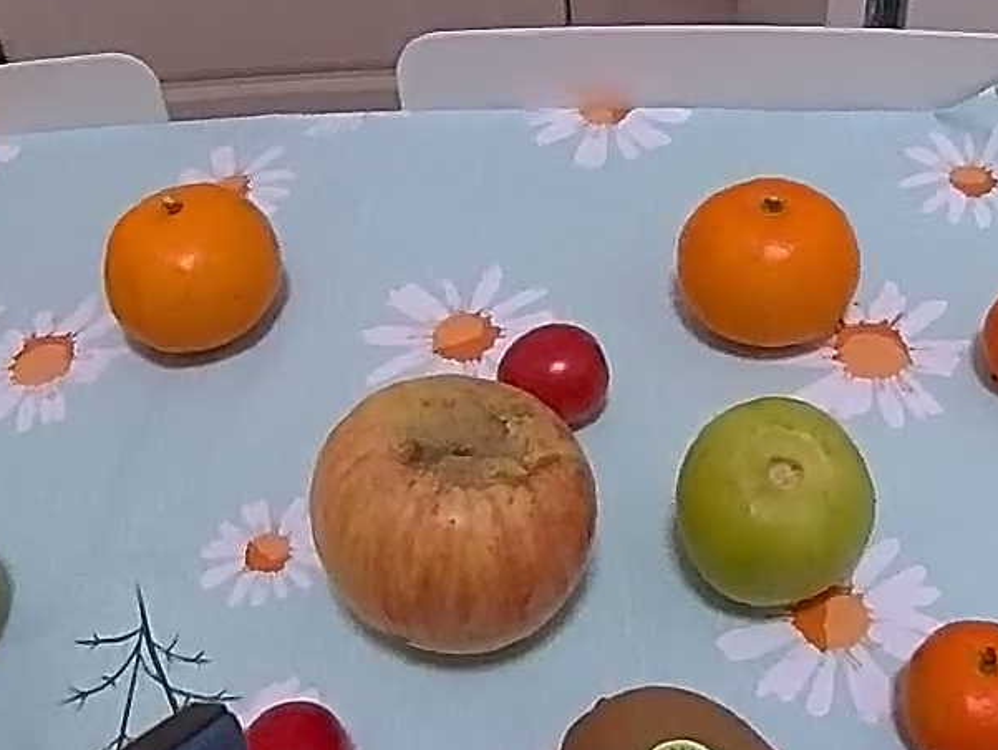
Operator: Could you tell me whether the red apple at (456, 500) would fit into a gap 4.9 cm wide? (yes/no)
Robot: no
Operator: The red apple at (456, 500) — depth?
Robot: Its depth is about 28.3 cm.
